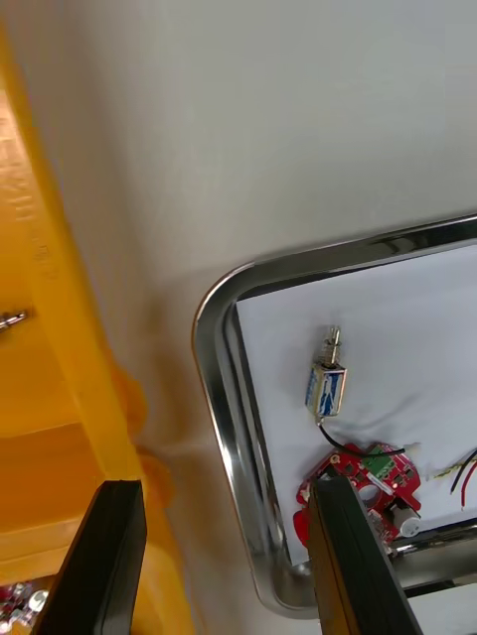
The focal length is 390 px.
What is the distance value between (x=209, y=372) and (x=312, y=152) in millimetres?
119

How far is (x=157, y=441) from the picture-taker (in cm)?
23.8

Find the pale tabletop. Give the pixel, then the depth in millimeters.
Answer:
[247, 120], 183 millimeters

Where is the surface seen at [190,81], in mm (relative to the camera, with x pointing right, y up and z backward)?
(-18, 103, -176)

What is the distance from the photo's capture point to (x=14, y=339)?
8.08 inches

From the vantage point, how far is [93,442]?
6.13 inches

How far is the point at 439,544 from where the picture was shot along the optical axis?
0.916 feet

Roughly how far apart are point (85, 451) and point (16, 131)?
16.0 cm

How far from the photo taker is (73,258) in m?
0.134

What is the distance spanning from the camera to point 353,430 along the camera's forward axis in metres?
0.247

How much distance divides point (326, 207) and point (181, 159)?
7.7cm

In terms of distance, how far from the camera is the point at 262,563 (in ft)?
0.799

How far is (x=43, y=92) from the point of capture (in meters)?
0.172

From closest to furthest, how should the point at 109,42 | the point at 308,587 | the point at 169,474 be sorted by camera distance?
the point at 109,42
the point at 169,474
the point at 308,587

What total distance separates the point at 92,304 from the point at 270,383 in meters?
0.121

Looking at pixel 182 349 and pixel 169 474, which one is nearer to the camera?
pixel 182 349

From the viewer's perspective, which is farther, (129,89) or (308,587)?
(308,587)

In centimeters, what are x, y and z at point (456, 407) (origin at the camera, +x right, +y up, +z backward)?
(14.6, -6.4, -24.9)
